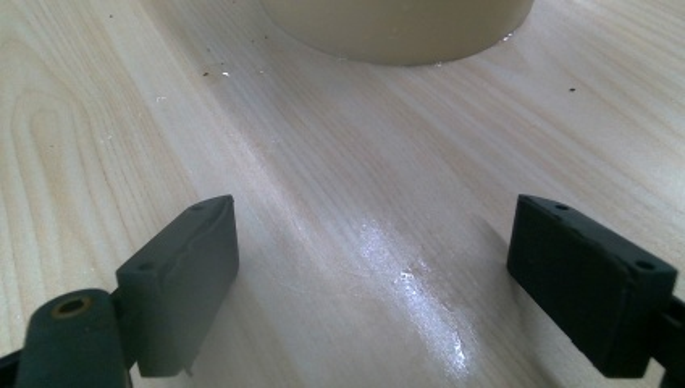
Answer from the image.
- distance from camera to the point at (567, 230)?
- 0.071 metres.
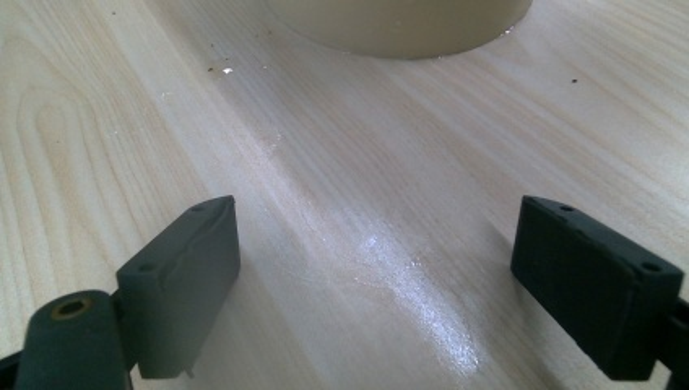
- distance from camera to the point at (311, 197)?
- 0.114 metres.
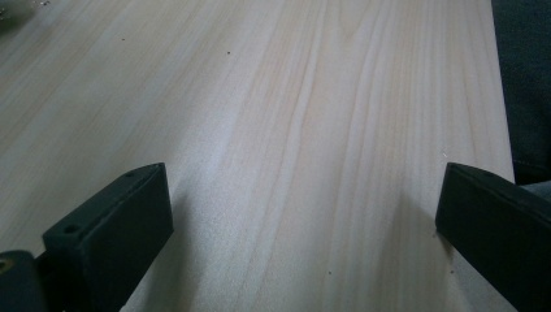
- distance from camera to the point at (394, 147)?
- 0.113 metres.
